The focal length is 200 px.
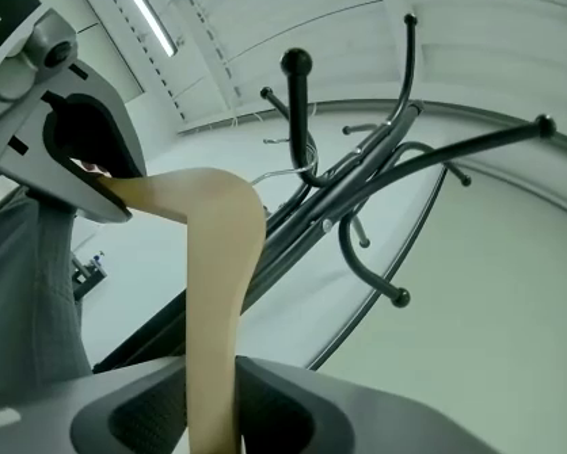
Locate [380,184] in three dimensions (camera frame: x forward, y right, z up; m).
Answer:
(0.205, 0.096, 0.042)

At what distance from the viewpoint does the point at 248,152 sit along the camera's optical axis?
138.1 cm

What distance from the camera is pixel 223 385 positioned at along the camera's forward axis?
0.073 meters

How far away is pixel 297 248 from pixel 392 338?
1.596 ft

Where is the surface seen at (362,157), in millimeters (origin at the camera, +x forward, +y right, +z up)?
(231, 89, 76)

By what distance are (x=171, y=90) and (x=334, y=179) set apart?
3918mm

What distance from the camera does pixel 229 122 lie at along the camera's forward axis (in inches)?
93.13

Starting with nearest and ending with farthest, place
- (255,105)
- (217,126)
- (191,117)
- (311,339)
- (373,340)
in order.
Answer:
(311,339), (373,340), (255,105), (217,126), (191,117)

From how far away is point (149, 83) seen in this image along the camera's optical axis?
2.720 metres

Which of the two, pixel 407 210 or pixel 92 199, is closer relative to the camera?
pixel 92 199

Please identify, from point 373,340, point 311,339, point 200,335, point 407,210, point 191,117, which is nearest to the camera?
point 200,335

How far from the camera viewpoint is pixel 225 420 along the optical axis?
0.065 meters

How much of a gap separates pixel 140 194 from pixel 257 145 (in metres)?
1.432

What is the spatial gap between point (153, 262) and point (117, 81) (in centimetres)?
389.6

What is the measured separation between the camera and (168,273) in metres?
0.610

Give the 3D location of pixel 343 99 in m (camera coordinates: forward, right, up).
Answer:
(1.374, 0.447, 0.874)

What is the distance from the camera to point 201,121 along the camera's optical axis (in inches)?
106.75

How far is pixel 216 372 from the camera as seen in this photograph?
7.6 cm

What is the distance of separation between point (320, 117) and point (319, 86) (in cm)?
22.9

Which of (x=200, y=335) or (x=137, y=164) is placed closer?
(x=200, y=335)

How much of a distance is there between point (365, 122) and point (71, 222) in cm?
143.9

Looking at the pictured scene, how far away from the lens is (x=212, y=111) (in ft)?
8.632

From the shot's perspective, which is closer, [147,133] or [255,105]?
[255,105]
